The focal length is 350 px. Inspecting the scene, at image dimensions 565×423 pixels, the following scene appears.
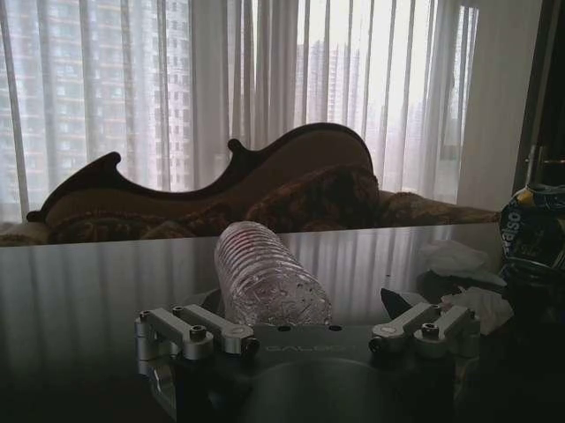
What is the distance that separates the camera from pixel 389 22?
2572 millimetres

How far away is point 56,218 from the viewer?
1.443m

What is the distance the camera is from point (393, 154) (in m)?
2.764

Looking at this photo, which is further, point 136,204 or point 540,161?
point 540,161

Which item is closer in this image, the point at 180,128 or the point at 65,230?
the point at 65,230

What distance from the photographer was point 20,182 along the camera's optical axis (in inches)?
76.20

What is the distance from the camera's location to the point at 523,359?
233 millimetres

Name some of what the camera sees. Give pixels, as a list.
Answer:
- bottle [264,278]

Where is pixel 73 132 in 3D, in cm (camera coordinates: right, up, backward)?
(-121.5, 47.2, -199.0)

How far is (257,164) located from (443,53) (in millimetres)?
2019

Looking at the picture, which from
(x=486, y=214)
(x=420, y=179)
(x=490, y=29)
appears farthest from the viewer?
(x=420, y=179)

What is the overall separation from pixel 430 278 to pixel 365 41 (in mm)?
2578

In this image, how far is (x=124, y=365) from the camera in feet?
0.672

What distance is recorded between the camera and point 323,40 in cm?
243.0

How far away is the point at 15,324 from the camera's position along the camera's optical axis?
0.813ft

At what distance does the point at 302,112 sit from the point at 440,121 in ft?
4.087

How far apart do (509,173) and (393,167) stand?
0.876 metres

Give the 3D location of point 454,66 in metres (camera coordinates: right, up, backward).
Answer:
(1.393, 1.214, -2.832)
